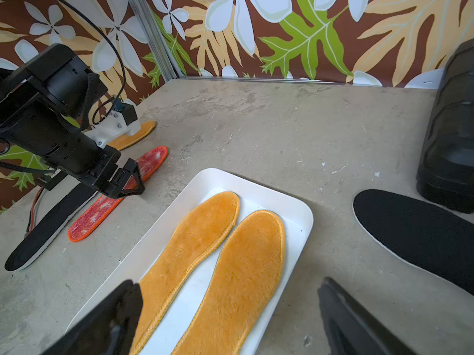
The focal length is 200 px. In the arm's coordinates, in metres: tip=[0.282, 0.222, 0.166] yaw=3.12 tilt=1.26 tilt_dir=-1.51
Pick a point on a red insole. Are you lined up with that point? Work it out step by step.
Red insole: pixel (152, 159)
Going straight down, the gripper lands at: (268, 344)
Error right in the image ≈ -0.209 m
Error up in the image ≈ 0.307 m
Image right, in the arm's axes = (cos(yaw), sin(yaw)) = (cos(3.12), sin(3.12)) = (-1.000, 0.022)
Image up, in the arm's axes = (-sin(yaw), cos(yaw)) = (-0.022, -1.000)
Move = error right × image right + error up × image up = -0.209 × (-1.000, 0.022) + 0.307 × (-0.022, -1.000) = (0.202, -0.312) m
Target = tip + move = (0.282, 0.222) + (0.202, -0.312) = (0.484, -0.090) m
Length of the move = √(0.202² + (-0.312)²) = 0.372 m
Lined up (within 0.02 m)? 0.372 ≥ 0.02, so no
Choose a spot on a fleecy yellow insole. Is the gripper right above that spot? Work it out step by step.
Fleecy yellow insole: pixel (246, 277)
Going straight down, the gripper lands at: (268, 344)
Error right in the image ≈ -0.016 m
Error up in the image ≈ 0.057 m
Image right, in the arm's axes = (cos(yaw), sin(yaw)) = (cos(3.12), sin(3.12)) = (-1.000, 0.022)
Image up, in the arm's axes = (-sin(yaw), cos(yaw)) = (-0.022, -1.000)
Move = error right × image right + error up × image up = -0.016 × (-1.000, 0.022) + 0.057 × (-0.022, -1.000) = (0.015, -0.057) m
Target = tip + move = (0.282, 0.222) + (0.015, -0.057) = (0.297, 0.165) m
Length of the move = √(0.015² + (-0.057)²) = 0.059 m
Lined up (within 0.02 m)? 0.059 ≥ 0.02, so no
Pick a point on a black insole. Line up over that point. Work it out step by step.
Black insole: pixel (439, 242)
Going straight down, the gripper lands at: (268, 344)
Error right in the image ≈ 0.191 m
Error up in the image ≈ 0.073 m
Image right, in the arm's axes = (cos(yaw), sin(yaw)) = (cos(3.12), sin(3.12)) = (-1.000, 0.022)
Image up, in the arm's axes = (-sin(yaw), cos(yaw)) = (-0.022, -1.000)
Move = error right × image right + error up × image up = 0.191 × (-1.000, 0.022) + 0.073 × (-0.022, -1.000) = (-0.193, -0.069) m
Target = tip + move = (0.282, 0.222) + (-0.193, -0.069) = (0.089, 0.153) m
Length of the move = √((-0.193)² + (-0.069)²) = 0.205 m
Lined up before the move (within 0.02 m)? 0.205 ≥ 0.02, so no
